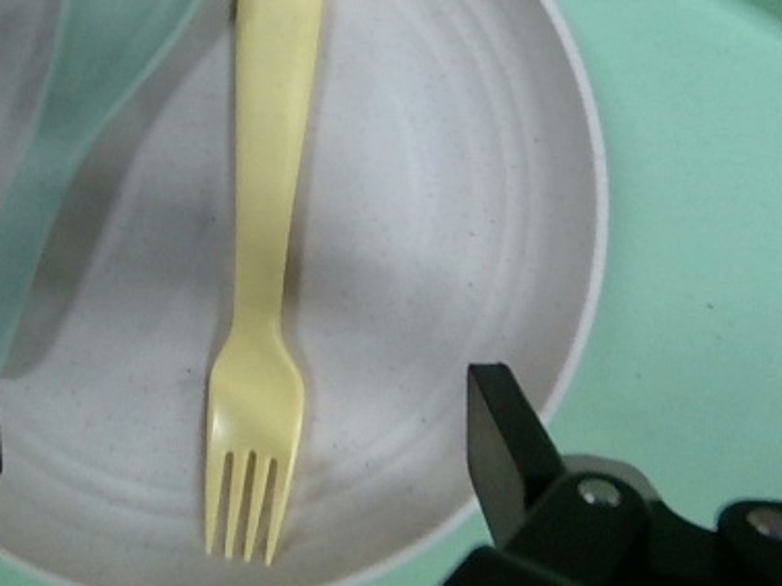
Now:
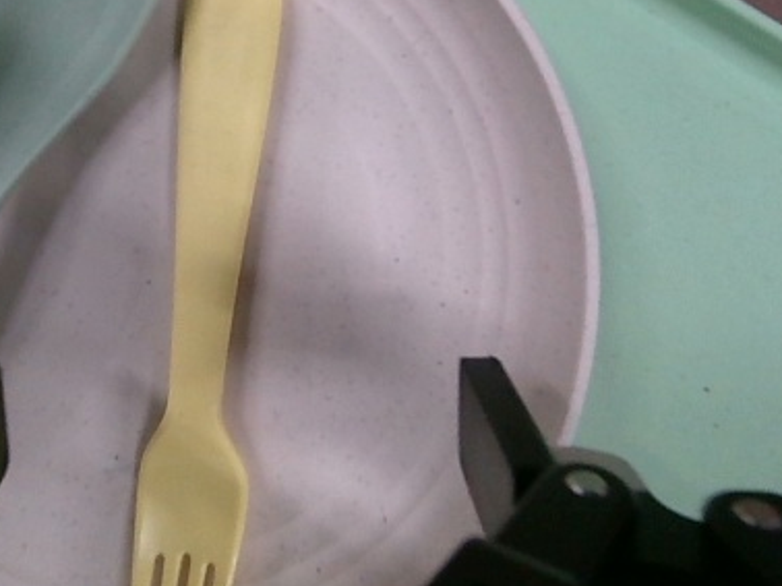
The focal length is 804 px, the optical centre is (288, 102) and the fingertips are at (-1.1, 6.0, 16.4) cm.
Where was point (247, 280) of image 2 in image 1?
[298, 217]
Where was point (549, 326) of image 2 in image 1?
[566, 247]
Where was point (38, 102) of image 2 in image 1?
[114, 64]
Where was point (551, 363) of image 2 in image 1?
[567, 280]
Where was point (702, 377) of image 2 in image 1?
[702, 295]
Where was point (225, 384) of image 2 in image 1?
[282, 307]
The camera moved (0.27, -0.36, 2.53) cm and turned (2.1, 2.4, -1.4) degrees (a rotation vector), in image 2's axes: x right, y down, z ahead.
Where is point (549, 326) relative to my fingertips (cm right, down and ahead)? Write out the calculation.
Match in image 1: (566, 247)
Lens distortion: small
With the camera's turn undone = (566, 247) rotated by (-2.1, -2.4, 1.4) degrees = (527, 282)
Parallax in y = 282 - 326 = -44 px
Pixels from centre = 282 - 102 = 180 px
Depth = (focal length * move down - pixels from centre * move ahead) / parallax = (804 * (-0.36) - 180 * 2.53) / (-44) = (-289.44 - 455.4) / (-44) = -744.84 / (-44) = 16.9 cm
Right of the camera = (x - centre x) * depth / focal length = (549 - 288) * 16.9 / 804 = 5.5 cm
Down from the camera = (y - centre y) * depth / focal length = (326 - 102) * 16.9 / 804 = 4.7 cm
Offset = (right, down, depth) - fingertips = (5.5, 4.7, 16.9) - (-1.1, 6.0, 16.4) = (6.6, -1.3, 0.5) cm
Between the fingers? no
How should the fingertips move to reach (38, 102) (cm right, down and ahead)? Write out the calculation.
Match in image 1: (114, 64)
Lens distortion: small
With the camera's turn undone = (114, 64) rotated by (-2.1, -2.4, 1.4) degrees = (79, 89)
Parallax in x = 79 - 38 = 41 px
Pixels from centre = 79 - 288 = -209 px
Depth = (focal length * move right - pixels from centre * move ahead) / parallax = (804 * 0.27 - (-209) * 2.53) / 41 = (217.08 - (-528.77)) / 41 = 745.85 / 41 = 18.2 cm
Right of the camera = (x - centre x) * depth / focal length = (38 - 288) * 18.2 / 804 = -5.7 cm
Down from the camera = (y - centre y) * depth / focal length = (102 - 102) * 18.2 / 804 = 0.0 cm
Offset = (right, down, depth) - fingertips = (-5.7, 0.0, 18.2) - (-1.1, 6.0, 16.4) = (-4.6, -6.0, 1.8) cm
Between the fingers? no
